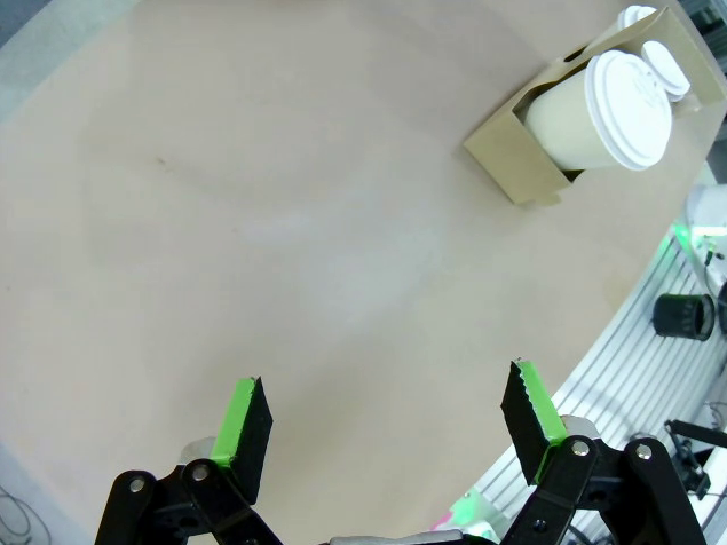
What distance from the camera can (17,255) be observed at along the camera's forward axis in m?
0.295

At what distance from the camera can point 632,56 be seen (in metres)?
0.221

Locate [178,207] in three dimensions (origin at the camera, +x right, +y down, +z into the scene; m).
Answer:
(-0.160, -0.056, 0.333)

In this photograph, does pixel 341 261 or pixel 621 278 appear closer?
pixel 341 261

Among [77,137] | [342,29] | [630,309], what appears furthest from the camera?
[630,309]

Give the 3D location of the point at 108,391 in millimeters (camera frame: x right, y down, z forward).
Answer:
(-228, 105, 312)

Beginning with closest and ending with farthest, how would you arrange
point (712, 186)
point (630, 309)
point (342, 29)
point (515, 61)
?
point (342, 29) < point (515, 61) < point (630, 309) < point (712, 186)

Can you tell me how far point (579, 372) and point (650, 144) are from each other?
1.466ft

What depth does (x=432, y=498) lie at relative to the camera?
0.373m

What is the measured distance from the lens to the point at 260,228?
1.142 ft

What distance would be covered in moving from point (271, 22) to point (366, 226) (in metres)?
0.228

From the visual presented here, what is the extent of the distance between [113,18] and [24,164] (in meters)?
0.175

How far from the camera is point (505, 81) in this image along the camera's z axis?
40.6 centimetres

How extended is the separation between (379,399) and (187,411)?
17.3 cm

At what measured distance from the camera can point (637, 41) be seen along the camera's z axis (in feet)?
0.746

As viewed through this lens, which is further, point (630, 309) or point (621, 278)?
point (630, 309)

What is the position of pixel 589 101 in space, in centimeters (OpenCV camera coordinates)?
(14.8, -11.3, 22.9)

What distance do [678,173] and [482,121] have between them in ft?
1.128

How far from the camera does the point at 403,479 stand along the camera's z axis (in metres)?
0.367

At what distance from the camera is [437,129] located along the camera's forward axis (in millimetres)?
386

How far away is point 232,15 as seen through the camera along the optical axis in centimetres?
34.7

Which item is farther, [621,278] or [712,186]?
[712,186]

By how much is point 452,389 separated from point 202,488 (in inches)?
12.81
